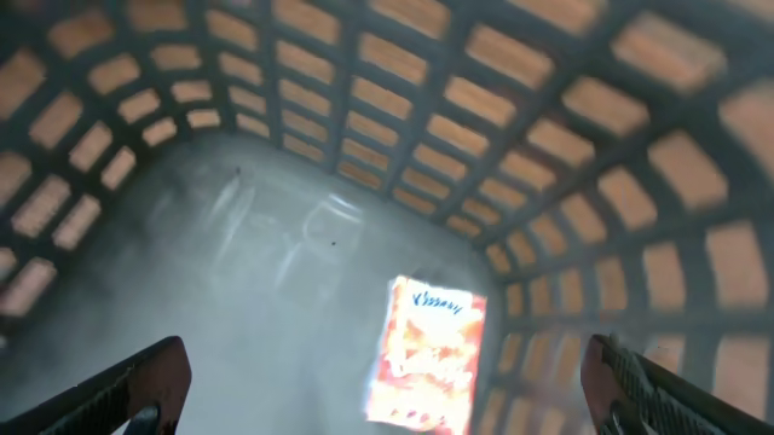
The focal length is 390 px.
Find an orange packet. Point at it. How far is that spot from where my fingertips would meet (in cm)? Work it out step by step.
Where the fingertips would meet: pixel (383, 357), depth ~ 9.5 cm
Orange packet: pixel (431, 357), depth ~ 19.9 cm
Forward = object depth - fingertip depth = 19.9 - 9.5 = 10.4 cm
Right of the fingertips ~ 2.3 cm
Down from the fingertips ~ 3.7 cm
Total distance = sqrt(forward**2 + right**2 + down**2) = sqrt(10.4**2 + 2.3**2 + 3.7**2) = 11.3 cm
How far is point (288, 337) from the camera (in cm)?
21.9
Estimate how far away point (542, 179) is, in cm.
16.3
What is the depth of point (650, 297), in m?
0.144
